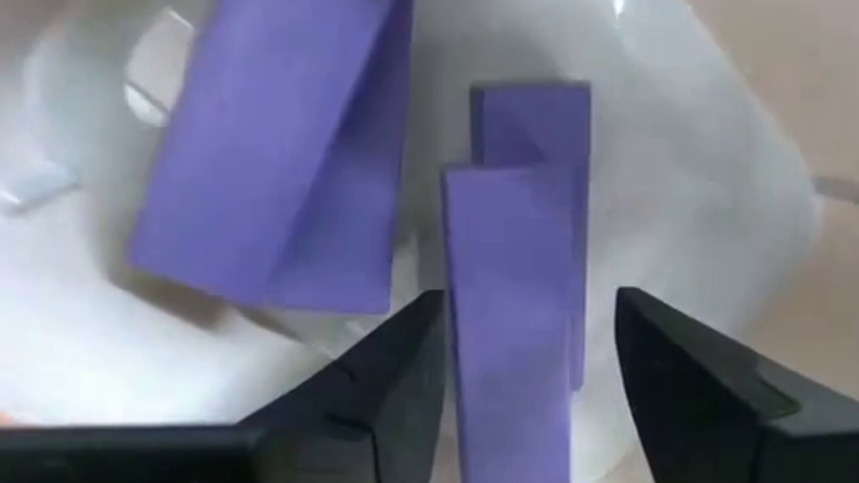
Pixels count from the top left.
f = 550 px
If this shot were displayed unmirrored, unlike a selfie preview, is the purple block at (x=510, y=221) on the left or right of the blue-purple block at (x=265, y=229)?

right

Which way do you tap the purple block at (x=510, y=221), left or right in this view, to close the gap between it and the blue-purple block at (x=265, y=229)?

left

